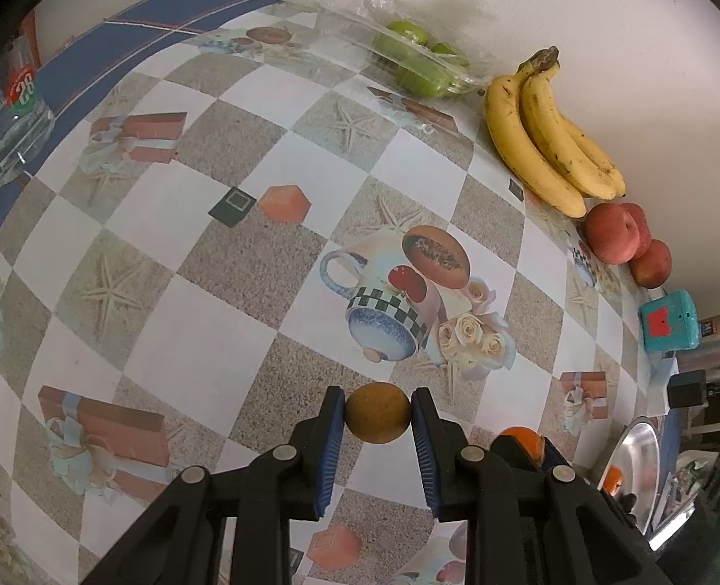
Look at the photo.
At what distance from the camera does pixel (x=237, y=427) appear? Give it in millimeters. 132
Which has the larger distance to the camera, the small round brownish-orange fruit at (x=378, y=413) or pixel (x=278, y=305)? pixel (x=278, y=305)
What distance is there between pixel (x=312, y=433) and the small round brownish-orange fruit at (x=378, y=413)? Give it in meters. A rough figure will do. 0.03
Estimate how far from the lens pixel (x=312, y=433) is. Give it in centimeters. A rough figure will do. 9
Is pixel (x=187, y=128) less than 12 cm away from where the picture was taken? no
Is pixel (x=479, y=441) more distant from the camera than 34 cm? no
